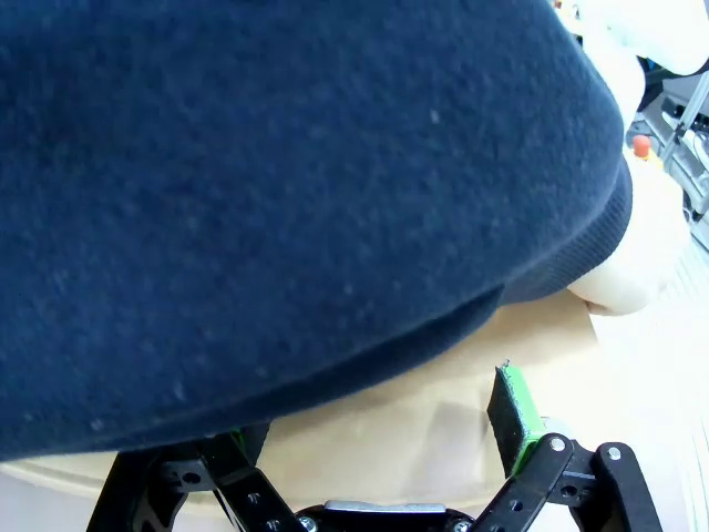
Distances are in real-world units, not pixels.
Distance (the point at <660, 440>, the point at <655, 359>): 0.12 m
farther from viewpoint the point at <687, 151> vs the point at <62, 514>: the point at <687, 151>
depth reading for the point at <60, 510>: 0.18 m
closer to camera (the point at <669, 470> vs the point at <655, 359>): the point at <669, 470>
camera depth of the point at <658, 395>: 0.40 m
